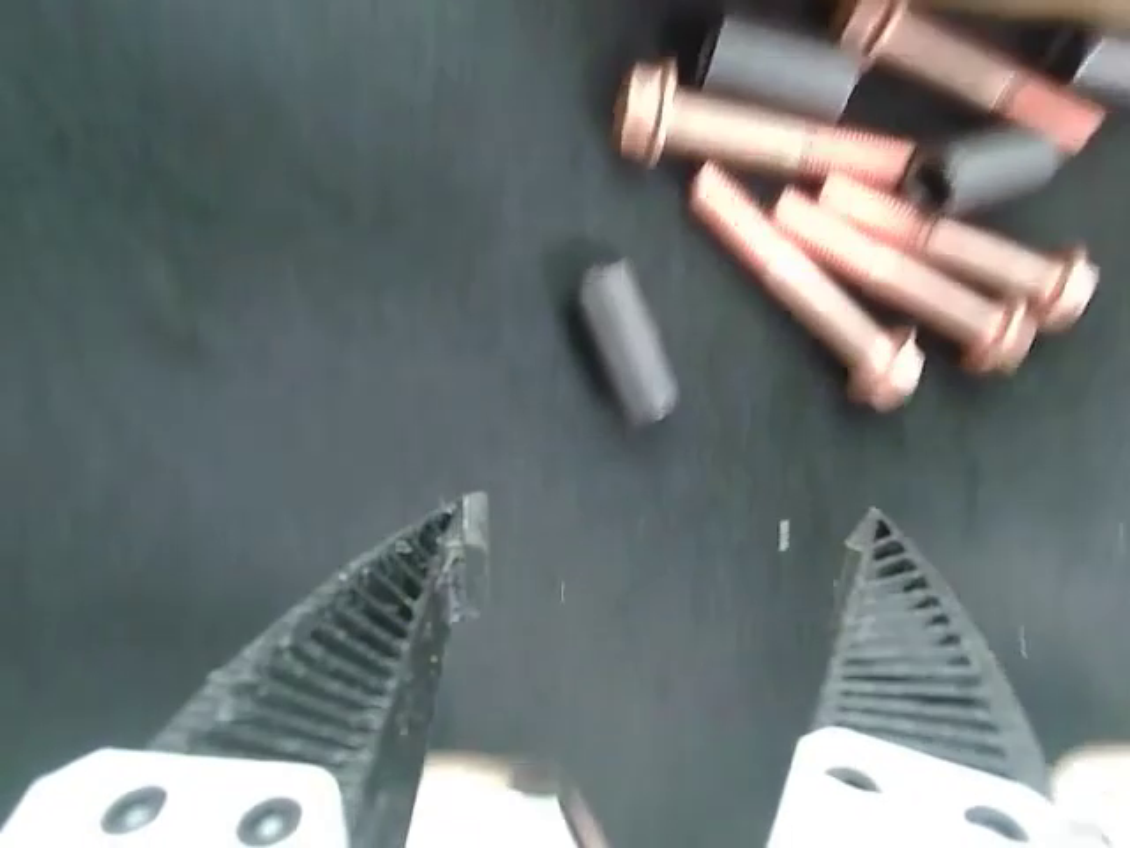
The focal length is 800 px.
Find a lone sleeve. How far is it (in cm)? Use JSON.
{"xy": [627, 341], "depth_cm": 19.0}
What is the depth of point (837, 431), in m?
0.208
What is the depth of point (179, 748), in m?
0.079
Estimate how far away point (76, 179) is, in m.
0.185
